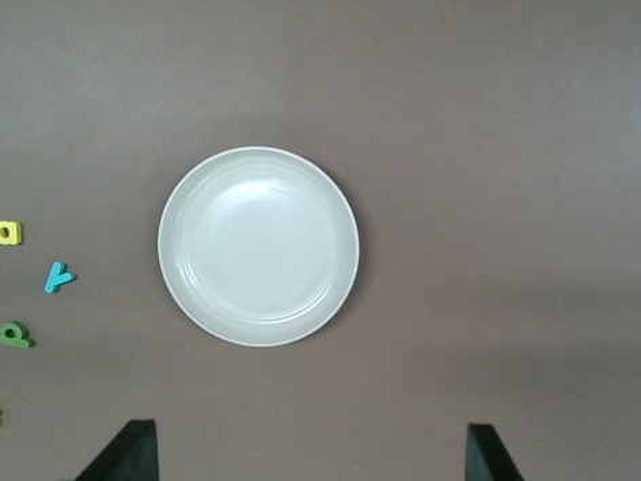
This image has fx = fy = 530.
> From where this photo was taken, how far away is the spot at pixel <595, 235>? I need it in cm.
around 51.3 cm
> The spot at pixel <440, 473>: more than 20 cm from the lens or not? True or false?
true
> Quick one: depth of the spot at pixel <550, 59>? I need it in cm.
around 49.5 cm
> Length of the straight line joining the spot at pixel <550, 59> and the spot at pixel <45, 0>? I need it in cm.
around 49.7 cm
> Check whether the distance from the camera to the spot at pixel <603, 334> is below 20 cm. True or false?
false
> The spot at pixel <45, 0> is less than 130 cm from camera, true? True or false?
true
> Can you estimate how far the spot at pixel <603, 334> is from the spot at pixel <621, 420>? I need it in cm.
around 9.7 cm
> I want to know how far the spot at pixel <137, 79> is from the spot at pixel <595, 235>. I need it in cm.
around 48.4 cm
